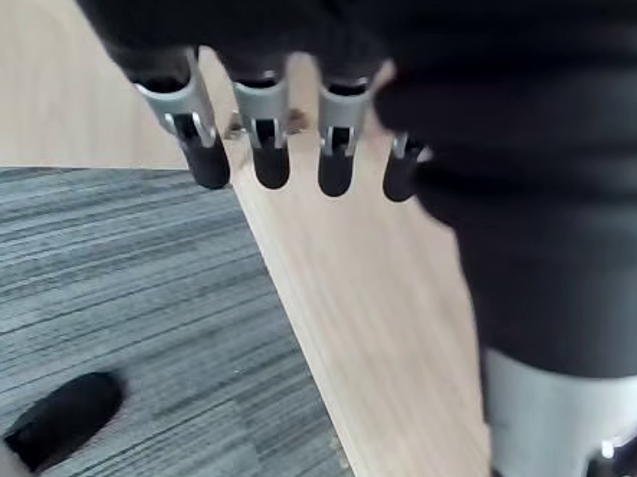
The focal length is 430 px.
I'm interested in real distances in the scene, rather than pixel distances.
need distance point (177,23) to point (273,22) Straight line: 1.7 cm.
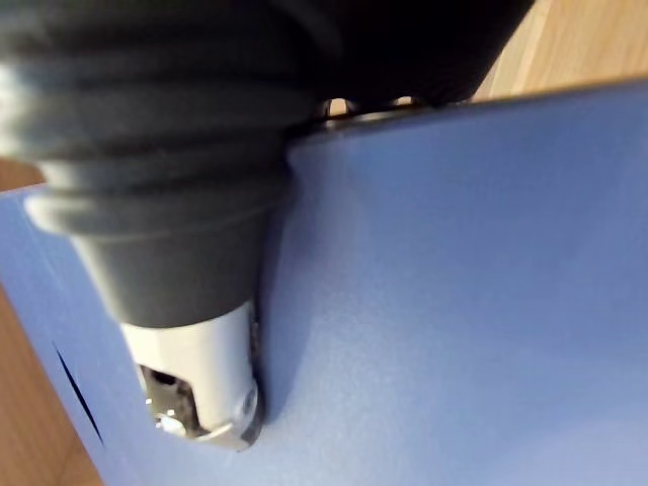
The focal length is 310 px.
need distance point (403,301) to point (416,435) Straight line: 3.4 cm.
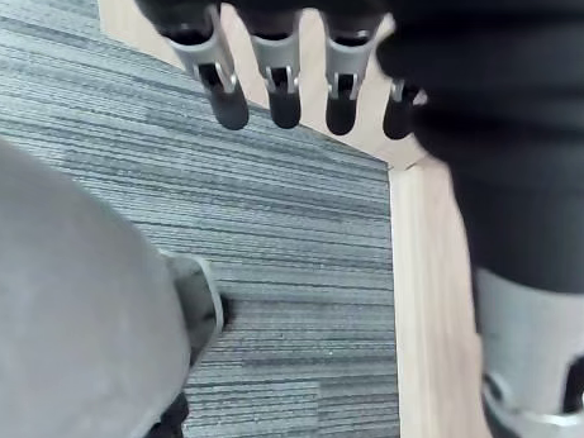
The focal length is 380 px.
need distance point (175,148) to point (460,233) Straight line: 41.4 cm.
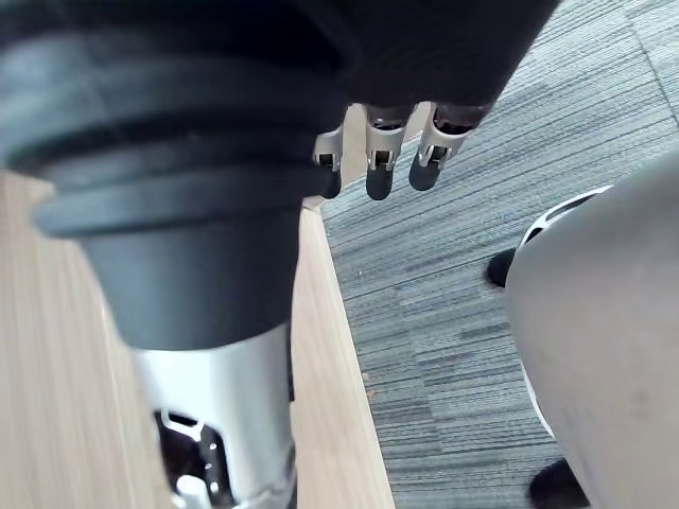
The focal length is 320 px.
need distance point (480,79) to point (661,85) Straight line: 66.7 cm.
